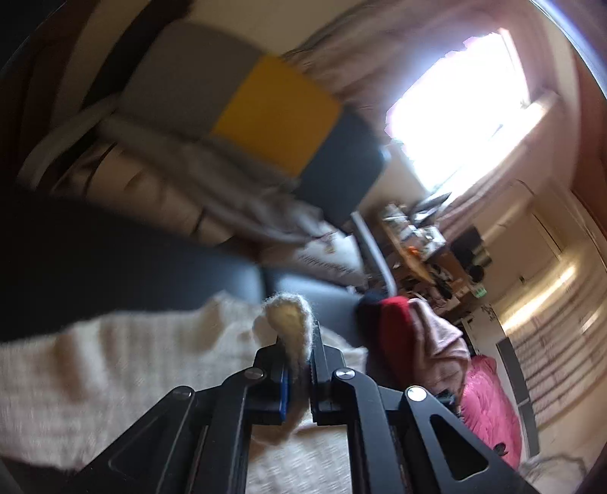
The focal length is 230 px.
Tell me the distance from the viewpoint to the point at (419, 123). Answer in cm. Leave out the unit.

109.6

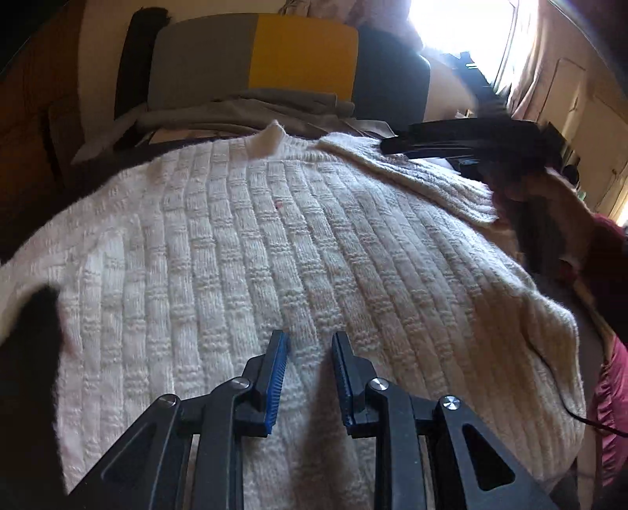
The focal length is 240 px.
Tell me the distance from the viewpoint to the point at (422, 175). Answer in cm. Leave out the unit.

26.2

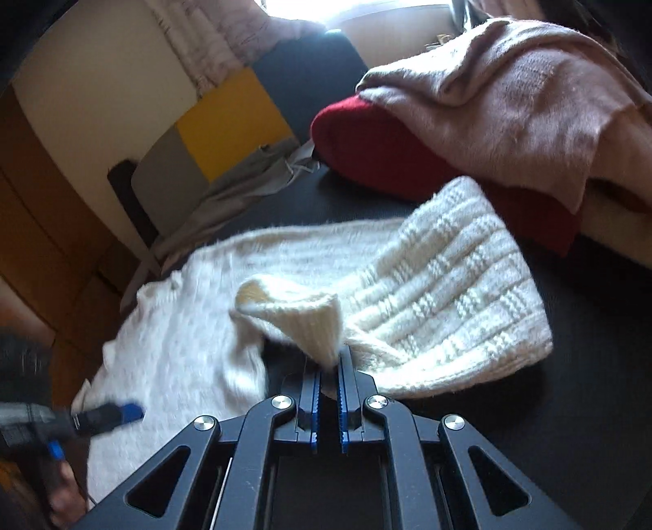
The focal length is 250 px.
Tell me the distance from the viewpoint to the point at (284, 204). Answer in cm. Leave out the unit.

36.4

